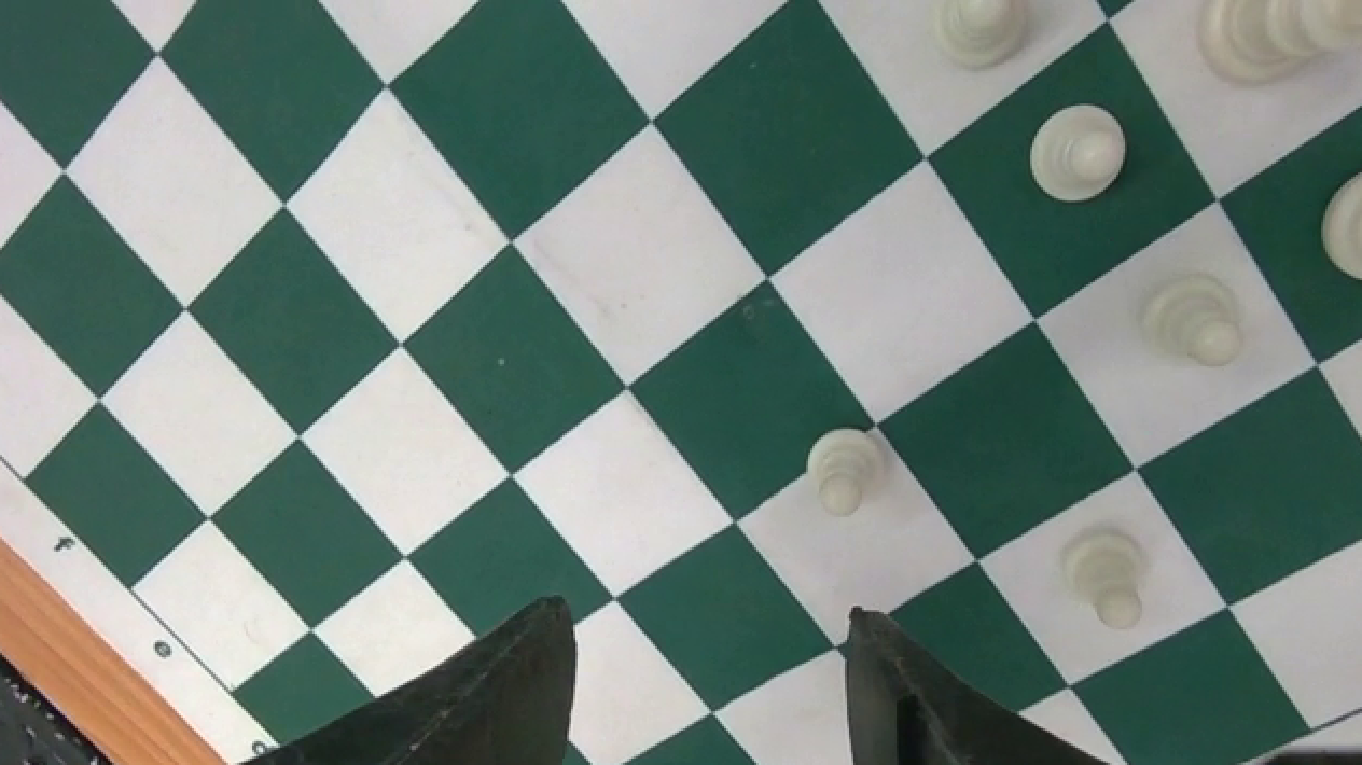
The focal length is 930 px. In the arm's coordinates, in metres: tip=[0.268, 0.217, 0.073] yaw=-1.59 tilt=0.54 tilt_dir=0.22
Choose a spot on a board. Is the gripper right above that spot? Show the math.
Board: at (373, 345)
Going straight down, the gripper lands at: (754, 504)
Error right in the picture ~ -0.085 m
Error up in the picture ~ 0.033 m
Picture right, in the arm's axes = (cos(yaw), sin(yaw)) = (cos(-1.59), sin(-1.59)) = (-0.019, -1.000)
Picture up, in the arm's axes = (-sin(yaw), cos(yaw)) = (1.000, -0.019)
Move = error right * picture right + error up * picture up = -0.085 * (-0.019, -1.000) + 0.033 * (1.000, -0.019) = (0.035, 0.084) m
Goal = tip + move = (0.268, 0.217) + (0.035, 0.084) = (0.303, 0.301) m
Distance to move = sqrt(0.035**2 + 0.084**2) = 0.091 m
Lined up (within 0.02 m)? 0.091 >= 0.02, so no
